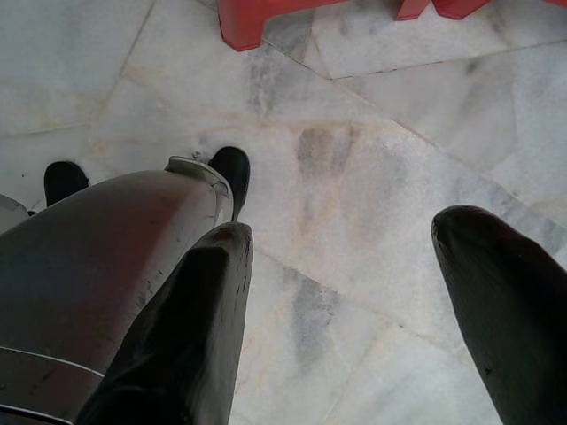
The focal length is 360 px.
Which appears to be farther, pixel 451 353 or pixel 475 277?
pixel 451 353

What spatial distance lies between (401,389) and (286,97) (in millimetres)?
619

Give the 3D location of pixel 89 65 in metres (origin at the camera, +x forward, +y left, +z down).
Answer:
(0.591, 0.322, -0.239)

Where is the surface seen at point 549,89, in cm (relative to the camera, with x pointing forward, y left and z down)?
(64.1, -47.7, -21.6)

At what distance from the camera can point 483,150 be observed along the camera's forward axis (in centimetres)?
65.0

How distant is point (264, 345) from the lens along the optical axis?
2.293ft

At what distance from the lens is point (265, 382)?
2.346 ft

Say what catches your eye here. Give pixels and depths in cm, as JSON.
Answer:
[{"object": "red stool leg", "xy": [257, 18], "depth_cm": 48.9}]

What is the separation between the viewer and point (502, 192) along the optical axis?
666 millimetres

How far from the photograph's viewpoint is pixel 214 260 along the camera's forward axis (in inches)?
2.85

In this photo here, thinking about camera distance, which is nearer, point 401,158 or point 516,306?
point 516,306

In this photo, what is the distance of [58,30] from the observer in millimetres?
580

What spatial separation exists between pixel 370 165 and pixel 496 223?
0.576m

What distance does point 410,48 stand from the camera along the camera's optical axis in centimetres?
61.0

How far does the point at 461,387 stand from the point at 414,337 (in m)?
0.159

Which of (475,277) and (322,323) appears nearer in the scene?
(475,277)

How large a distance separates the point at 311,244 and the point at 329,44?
34.9 centimetres

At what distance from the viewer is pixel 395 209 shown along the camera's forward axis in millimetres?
659
